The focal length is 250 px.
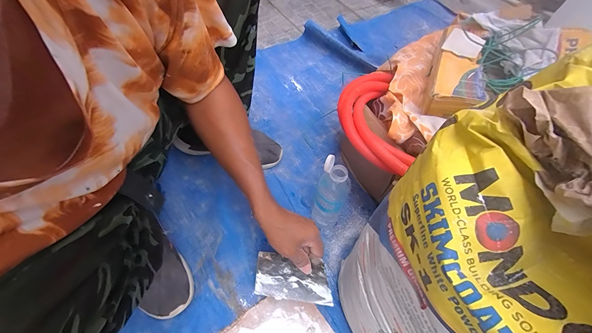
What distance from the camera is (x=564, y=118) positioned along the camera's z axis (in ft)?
0.562

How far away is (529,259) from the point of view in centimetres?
20.0

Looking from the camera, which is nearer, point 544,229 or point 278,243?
point 544,229

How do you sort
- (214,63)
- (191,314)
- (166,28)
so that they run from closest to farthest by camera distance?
1. (166,28)
2. (214,63)
3. (191,314)

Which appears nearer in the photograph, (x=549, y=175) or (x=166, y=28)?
(x=549, y=175)

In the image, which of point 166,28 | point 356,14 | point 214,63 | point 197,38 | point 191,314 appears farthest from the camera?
point 356,14

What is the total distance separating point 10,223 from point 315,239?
1.108ft

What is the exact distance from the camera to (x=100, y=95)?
8.31 inches

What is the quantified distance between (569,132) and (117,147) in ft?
1.205

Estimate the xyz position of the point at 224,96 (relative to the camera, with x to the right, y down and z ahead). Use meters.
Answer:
(-0.109, -0.108, 0.385)

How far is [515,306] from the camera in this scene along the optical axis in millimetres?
173

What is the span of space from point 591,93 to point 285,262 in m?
0.410

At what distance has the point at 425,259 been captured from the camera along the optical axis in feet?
0.735

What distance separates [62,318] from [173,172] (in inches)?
20.48

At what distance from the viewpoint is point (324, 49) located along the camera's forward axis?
3.289ft

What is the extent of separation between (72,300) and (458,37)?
2.227 ft

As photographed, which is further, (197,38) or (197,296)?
(197,296)

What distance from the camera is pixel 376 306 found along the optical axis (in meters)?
0.335

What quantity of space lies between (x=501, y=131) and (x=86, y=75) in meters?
0.319

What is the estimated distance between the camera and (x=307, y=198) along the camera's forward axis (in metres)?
0.626

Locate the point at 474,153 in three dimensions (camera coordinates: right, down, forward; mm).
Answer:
(152, -11, 214)

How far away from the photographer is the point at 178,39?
10.32 inches

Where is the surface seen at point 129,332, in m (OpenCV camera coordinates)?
(-0.309, 0.309, 0.466)
